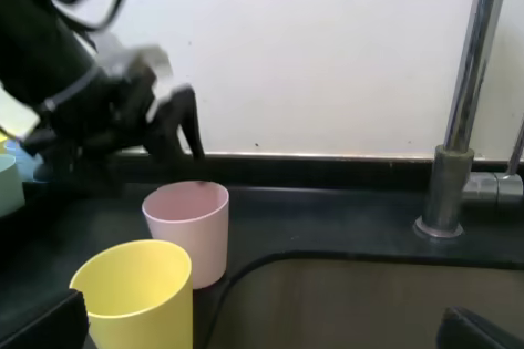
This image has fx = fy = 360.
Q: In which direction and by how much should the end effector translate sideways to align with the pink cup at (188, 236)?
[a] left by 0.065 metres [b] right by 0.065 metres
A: [a]
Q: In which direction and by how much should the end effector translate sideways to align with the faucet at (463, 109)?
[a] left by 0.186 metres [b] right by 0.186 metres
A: [b]
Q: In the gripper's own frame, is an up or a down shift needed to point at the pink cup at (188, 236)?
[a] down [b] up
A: [a]
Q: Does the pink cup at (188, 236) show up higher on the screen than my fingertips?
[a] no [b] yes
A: [b]
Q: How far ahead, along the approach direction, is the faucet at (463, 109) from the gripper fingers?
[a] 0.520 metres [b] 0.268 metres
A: [b]
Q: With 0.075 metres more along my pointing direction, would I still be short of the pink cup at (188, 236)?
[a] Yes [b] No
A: [a]
